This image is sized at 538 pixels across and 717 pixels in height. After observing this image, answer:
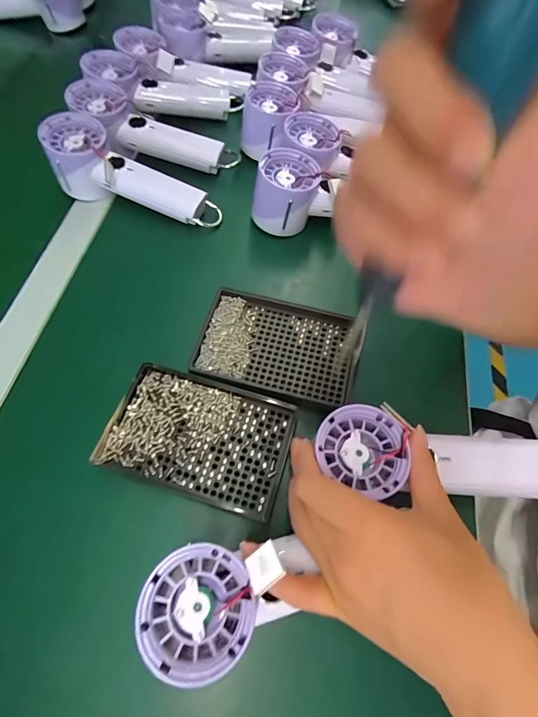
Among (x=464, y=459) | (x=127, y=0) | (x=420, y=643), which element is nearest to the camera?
(x=420, y=643)

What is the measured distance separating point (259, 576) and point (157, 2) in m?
0.692

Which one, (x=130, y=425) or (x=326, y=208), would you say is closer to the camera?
(x=130, y=425)

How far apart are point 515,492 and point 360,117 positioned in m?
0.451

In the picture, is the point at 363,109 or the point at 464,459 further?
the point at 363,109

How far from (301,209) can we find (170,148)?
0.186 metres

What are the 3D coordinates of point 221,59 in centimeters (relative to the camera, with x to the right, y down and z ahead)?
(-6.8, -43.0, 51.0)

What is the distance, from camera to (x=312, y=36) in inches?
18.45

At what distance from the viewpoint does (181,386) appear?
29.8 cm

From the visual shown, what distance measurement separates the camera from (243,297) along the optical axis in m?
0.336

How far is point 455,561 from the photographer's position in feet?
0.610

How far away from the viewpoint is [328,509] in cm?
20.1

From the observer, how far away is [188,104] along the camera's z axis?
458mm

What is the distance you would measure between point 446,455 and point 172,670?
211 mm

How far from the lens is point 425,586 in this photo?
0.578 feet

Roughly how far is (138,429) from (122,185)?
265mm

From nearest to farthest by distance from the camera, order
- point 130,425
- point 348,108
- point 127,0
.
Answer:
point 130,425 < point 348,108 < point 127,0

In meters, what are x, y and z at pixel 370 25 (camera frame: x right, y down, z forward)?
(0.190, -0.624, 0.664)

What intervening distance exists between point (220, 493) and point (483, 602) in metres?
0.169

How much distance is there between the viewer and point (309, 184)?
1.181ft

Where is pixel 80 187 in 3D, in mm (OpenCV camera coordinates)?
(-209, -190, 393)

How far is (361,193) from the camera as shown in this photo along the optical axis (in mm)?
139

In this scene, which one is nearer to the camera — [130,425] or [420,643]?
[420,643]
